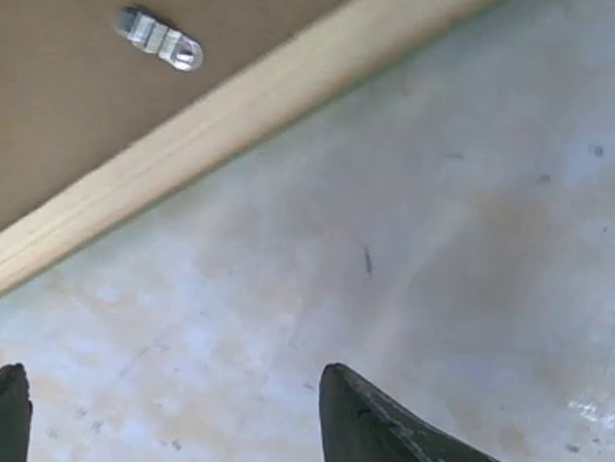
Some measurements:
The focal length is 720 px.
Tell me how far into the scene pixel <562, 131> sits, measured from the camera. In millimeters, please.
167 millimeters.
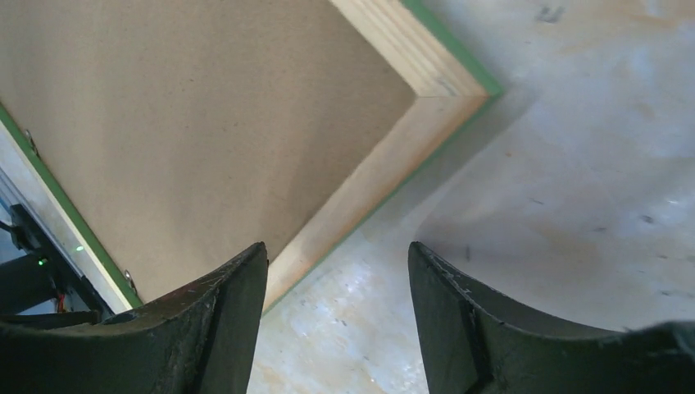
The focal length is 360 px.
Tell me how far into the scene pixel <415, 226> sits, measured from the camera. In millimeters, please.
147 millimeters.
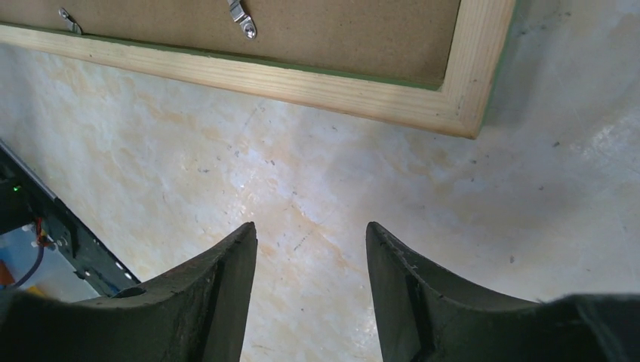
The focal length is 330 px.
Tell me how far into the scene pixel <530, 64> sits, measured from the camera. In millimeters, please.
113 millimeters.
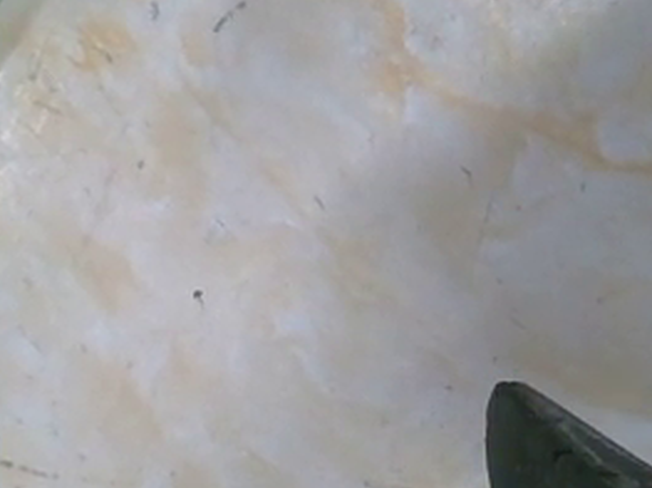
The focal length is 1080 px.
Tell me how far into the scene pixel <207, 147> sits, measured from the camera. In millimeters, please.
197 millimeters.
